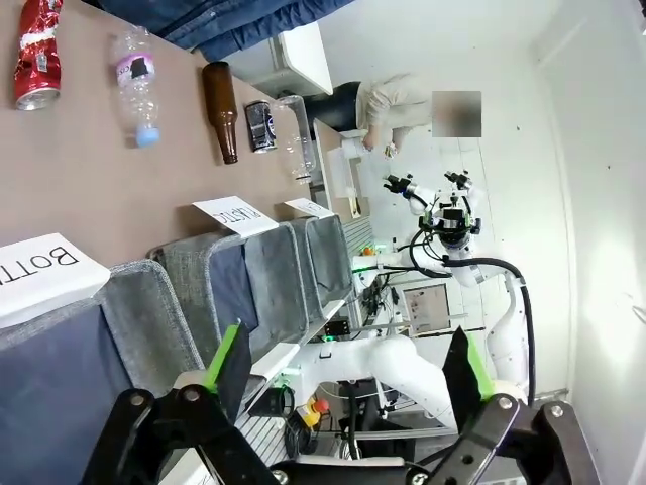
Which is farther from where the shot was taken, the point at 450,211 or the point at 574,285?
the point at 574,285

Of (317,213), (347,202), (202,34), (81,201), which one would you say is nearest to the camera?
(81,201)

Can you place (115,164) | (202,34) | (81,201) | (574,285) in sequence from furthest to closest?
(574,285)
(202,34)
(115,164)
(81,201)

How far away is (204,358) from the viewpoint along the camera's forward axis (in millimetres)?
436

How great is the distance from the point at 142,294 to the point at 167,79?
0.364m

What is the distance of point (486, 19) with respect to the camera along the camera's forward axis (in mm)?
2475

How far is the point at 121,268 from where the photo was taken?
1.002ft

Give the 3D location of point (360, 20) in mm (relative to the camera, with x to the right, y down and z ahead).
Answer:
(312, -1874, 2622)

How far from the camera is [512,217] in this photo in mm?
3191

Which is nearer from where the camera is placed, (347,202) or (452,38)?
(347,202)

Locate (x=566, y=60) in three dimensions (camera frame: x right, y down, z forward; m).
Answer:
(2.073, -1.595, 2.336)

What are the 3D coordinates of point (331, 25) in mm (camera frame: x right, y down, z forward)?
(70, -1851, 2678)

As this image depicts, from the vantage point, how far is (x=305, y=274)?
0.753 m

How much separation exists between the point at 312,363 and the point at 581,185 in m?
2.986

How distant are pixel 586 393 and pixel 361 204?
9.459ft

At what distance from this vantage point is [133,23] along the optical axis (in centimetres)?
49.3

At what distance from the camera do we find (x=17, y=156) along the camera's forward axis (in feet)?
0.883

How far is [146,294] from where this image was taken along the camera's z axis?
365mm

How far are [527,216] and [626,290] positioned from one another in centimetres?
127.8

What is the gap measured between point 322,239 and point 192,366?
687 millimetres

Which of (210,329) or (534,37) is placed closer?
(210,329)

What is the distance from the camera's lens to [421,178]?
3.406m

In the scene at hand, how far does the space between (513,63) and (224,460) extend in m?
3.856
